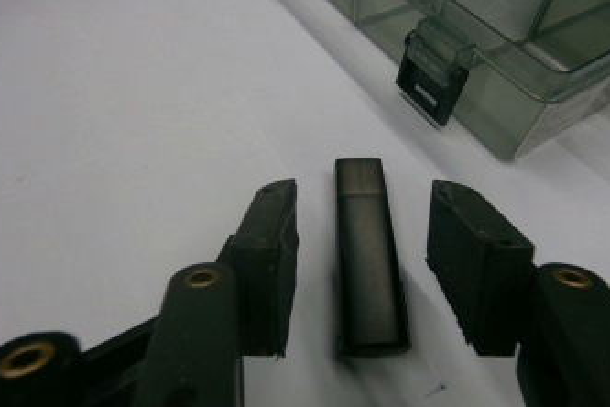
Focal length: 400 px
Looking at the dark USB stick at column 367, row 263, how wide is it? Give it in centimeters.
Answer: 1.6 centimeters
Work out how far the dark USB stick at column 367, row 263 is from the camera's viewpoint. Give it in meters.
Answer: 0.108 meters
